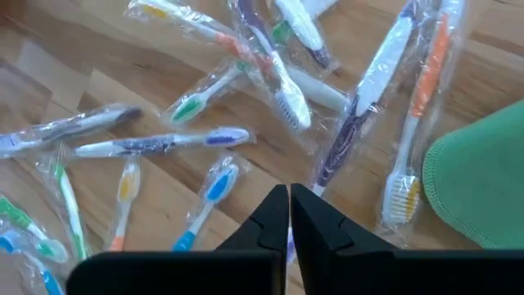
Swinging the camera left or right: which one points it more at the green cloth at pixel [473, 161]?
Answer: right
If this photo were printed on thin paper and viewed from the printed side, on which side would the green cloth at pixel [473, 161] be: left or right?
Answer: right
